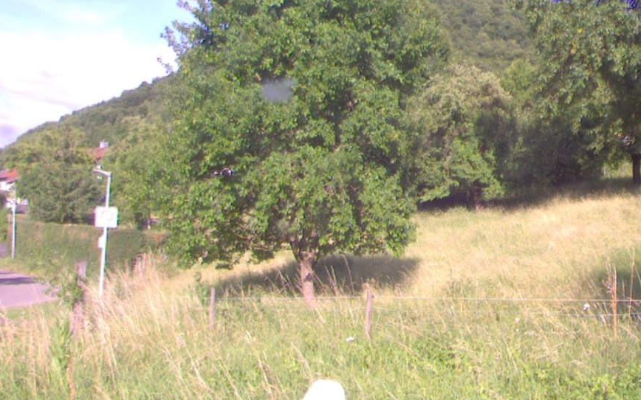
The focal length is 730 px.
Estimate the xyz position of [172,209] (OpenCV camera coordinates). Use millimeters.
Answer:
(-2673, 176, 14245)

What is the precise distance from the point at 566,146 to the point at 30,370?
36.3 metres

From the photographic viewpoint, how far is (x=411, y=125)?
46.8 ft

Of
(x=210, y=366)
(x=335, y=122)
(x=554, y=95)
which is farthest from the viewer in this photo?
(x=554, y=95)

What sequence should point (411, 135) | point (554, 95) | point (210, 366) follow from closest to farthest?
point (210, 366) < point (411, 135) < point (554, 95)

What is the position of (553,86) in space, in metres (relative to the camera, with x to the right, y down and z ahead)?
(8.18, -3.89, 24.74)

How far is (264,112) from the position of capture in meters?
13.5

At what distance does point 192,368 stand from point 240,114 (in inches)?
274

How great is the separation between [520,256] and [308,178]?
28.2 feet

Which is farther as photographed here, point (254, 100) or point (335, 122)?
point (335, 122)

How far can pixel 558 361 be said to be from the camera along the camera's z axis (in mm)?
6514

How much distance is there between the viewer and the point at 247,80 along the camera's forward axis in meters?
15.4

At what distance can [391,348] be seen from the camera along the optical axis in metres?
7.62

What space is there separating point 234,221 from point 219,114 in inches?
172

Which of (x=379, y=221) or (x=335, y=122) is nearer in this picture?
(x=379, y=221)

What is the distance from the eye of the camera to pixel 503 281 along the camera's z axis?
16.0m

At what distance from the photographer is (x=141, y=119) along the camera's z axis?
72.7 m

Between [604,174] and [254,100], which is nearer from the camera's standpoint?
[254,100]

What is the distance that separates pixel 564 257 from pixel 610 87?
12.2m

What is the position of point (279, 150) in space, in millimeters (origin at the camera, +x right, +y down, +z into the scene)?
(-717, -877, 14029)

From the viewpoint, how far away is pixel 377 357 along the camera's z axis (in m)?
7.63

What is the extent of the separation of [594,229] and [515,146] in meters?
13.6

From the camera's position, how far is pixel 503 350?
6484mm
